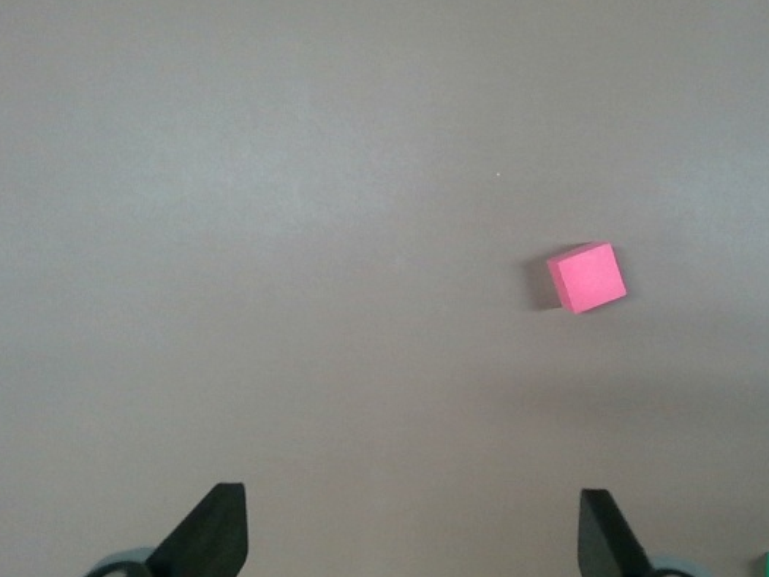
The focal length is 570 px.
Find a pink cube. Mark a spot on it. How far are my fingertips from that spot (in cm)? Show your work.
Where the fingertips would meet: pixel (413, 519), depth ~ 16.4 cm
Pink cube: pixel (585, 273), depth ~ 59.7 cm
Forward = object depth - fingertip depth = 59.7 - 16.4 = 43.3 cm
Right of the fingertips ~ 15.4 cm
Down from the fingertips ~ -9.6 cm
Straight-line distance = sqrt(forward**2 + right**2 + down**2) = sqrt(43.3**2 + 15.4**2 + (-9.6)**2) = 46.9 cm
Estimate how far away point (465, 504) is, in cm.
69.0
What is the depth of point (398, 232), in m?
0.649
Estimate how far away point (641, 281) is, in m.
0.659
